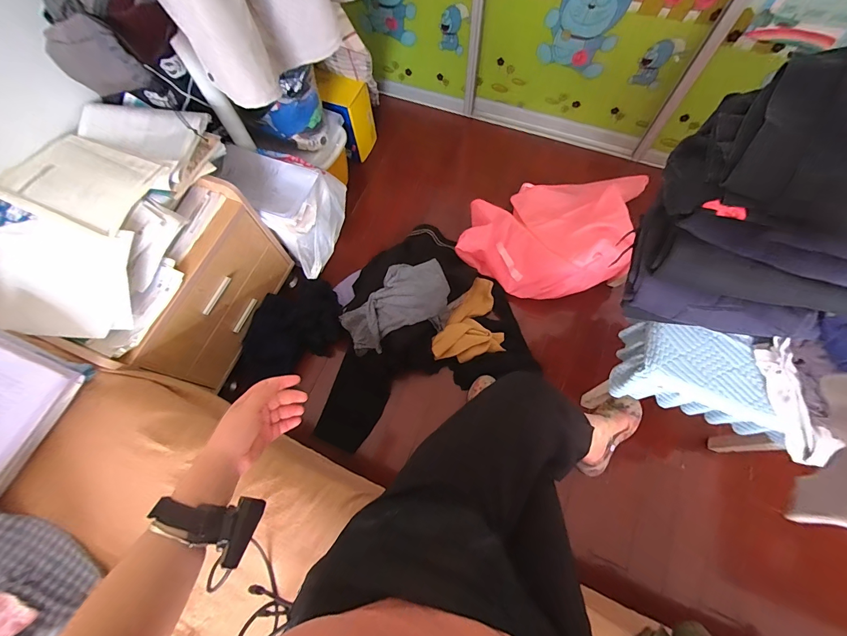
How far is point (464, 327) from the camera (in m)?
1.123
